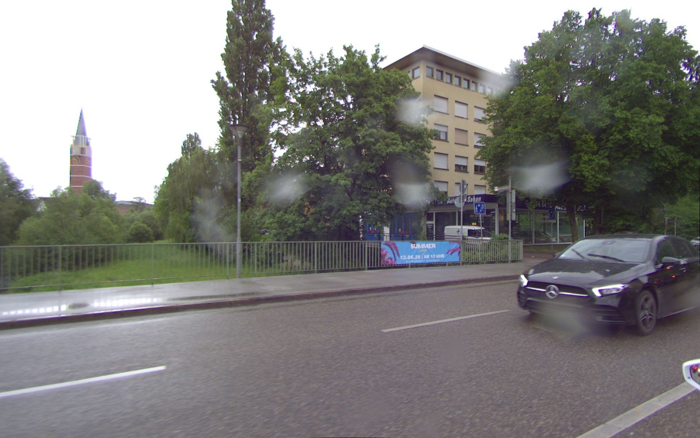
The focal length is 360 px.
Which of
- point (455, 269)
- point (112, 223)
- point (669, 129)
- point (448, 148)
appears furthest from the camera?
point (112, 223)

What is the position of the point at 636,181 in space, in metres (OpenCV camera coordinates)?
(16.23, -2.22, 20.56)

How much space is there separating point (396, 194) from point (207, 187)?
3130 centimetres

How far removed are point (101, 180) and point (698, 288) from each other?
8396 cm

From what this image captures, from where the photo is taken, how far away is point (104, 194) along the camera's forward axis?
224 ft

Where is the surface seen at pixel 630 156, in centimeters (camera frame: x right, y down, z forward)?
(1585, -356, 2048)

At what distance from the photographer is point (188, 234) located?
219 feet

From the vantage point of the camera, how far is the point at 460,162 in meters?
38.7

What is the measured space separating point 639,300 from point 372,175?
1628 cm

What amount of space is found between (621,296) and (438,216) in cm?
3765

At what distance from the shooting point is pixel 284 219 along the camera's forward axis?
2000 cm

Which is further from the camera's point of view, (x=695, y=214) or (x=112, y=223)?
(x=112, y=223)

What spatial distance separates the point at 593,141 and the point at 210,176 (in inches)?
1680

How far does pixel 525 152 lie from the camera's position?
23.5 m

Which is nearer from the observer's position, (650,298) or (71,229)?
(650,298)

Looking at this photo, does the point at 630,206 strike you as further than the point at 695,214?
No

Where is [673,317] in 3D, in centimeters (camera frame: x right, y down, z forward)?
(545, 156, 610)

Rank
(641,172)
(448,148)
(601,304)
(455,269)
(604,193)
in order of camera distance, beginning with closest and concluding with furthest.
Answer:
1. (601,304)
2. (455,269)
3. (641,172)
4. (604,193)
5. (448,148)

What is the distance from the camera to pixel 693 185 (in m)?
21.0

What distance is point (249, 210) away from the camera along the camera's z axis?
43649 millimetres

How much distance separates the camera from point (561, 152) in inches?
1040

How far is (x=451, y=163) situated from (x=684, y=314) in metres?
32.1

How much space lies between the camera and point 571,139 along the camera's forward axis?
2223cm
